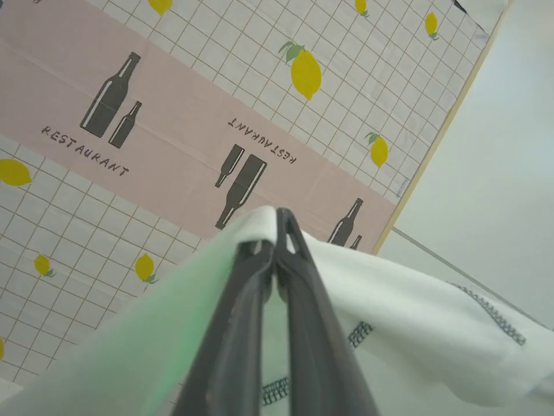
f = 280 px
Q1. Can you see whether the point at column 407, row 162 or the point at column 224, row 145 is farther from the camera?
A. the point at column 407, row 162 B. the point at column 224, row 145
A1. A

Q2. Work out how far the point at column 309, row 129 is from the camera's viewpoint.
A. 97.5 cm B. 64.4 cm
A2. B

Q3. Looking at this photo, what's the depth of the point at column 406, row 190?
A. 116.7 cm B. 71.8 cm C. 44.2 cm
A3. B

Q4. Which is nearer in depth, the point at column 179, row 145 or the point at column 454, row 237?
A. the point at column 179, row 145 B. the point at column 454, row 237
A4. A

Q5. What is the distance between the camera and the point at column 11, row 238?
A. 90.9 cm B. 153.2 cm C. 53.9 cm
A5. C

